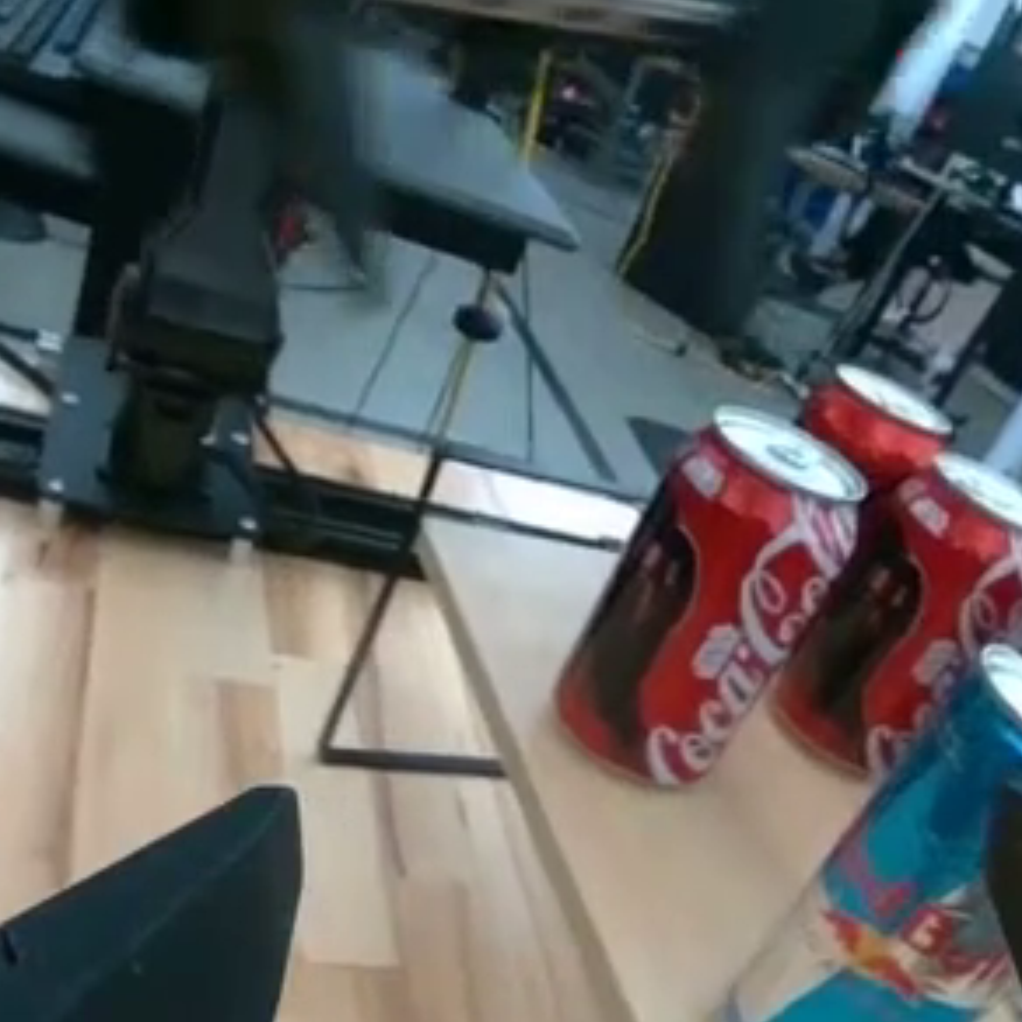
Find the true width of the red can at (743,537). I need it in centimeters.
6.1 cm or so.
Please, the length of the red can at (743,537), in centimeters?
Around 12.6 cm long.
Which one's further back, the red can at (743,537) or the tall blue can at (876,978)?
The red can, by depth.
Length of the straight line joining the tall blue can at (876,978) and the red can at (743,537), in centimeters?
That's roughly 13.7 cm.
